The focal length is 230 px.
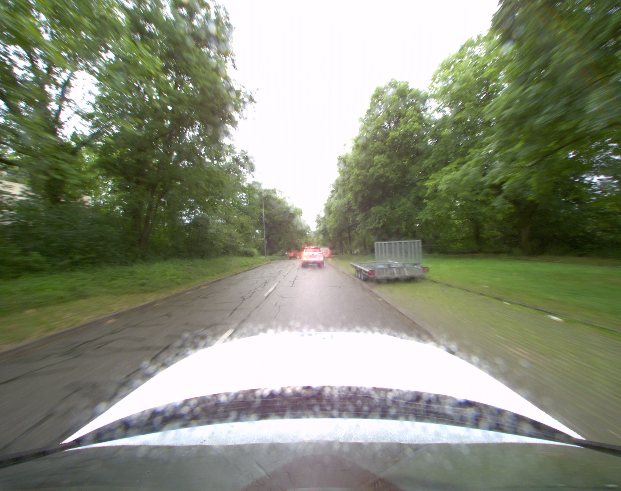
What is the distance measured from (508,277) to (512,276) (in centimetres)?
45

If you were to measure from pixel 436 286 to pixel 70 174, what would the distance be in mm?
12092

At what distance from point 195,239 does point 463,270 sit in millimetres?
16521

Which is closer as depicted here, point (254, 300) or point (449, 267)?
point (254, 300)

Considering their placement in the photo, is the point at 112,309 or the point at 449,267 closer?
the point at 112,309

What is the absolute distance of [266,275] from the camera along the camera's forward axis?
13635mm

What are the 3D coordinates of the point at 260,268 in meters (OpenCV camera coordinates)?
(-4.70, 2.09, 20.23)

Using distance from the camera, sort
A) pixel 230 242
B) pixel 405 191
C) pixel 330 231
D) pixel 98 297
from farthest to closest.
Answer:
pixel 330 231, pixel 230 242, pixel 405 191, pixel 98 297

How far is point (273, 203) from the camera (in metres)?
46.0

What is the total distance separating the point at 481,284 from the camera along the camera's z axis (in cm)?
714

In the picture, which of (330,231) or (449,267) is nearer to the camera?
(449,267)

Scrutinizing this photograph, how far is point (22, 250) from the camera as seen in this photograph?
764 cm

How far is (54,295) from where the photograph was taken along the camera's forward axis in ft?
20.3

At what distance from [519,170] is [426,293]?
506 cm

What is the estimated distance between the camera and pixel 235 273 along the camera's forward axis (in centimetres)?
1519

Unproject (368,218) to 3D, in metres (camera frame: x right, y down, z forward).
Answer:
(4.94, -2.35, 21.55)

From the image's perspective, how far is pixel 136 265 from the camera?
11.9m

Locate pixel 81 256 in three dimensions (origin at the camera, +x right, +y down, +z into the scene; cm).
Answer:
(-930, 50, 927)

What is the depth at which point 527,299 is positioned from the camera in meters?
5.27

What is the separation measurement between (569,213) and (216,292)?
22692mm

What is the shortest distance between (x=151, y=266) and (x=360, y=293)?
373 inches

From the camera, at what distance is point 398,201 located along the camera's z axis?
1946cm

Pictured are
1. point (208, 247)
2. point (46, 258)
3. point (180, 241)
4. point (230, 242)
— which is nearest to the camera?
point (46, 258)
